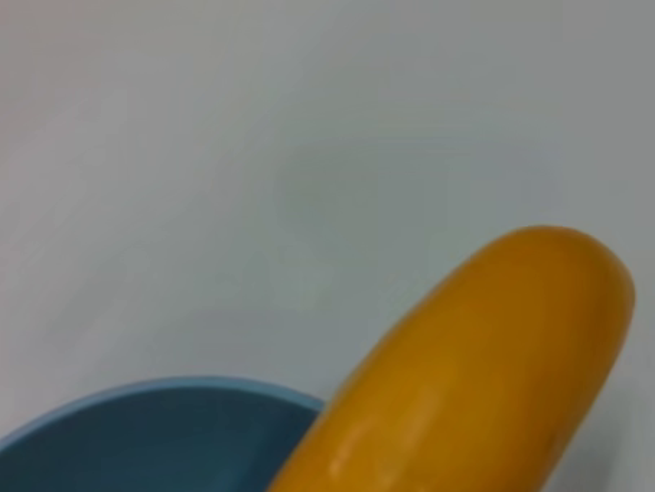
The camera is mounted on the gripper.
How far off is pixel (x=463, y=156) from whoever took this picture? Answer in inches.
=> It's roughly 14 in from the lens.
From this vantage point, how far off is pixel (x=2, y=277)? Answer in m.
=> 0.37 m from the camera.
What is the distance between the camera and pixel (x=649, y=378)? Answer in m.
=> Roughly 0.28 m.
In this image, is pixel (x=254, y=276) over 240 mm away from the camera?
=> yes
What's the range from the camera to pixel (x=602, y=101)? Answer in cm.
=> Approximately 36 cm.
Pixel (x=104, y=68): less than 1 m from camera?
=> yes
